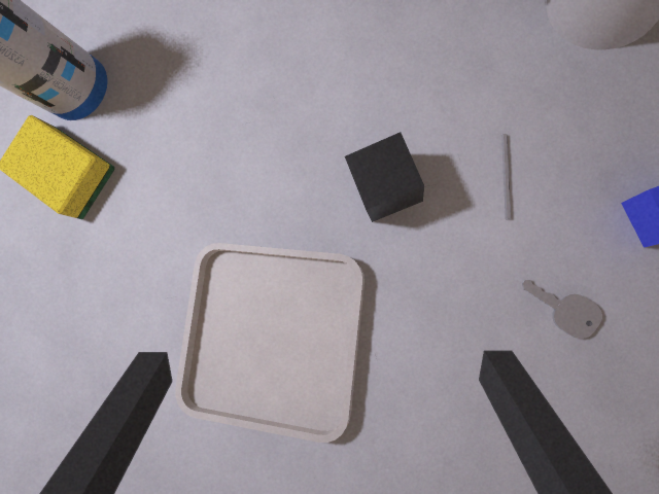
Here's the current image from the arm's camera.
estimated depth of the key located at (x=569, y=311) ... 0.28 m
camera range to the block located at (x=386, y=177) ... 0.28 m
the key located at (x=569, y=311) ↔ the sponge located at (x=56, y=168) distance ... 0.44 m
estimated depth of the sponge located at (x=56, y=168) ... 0.36 m
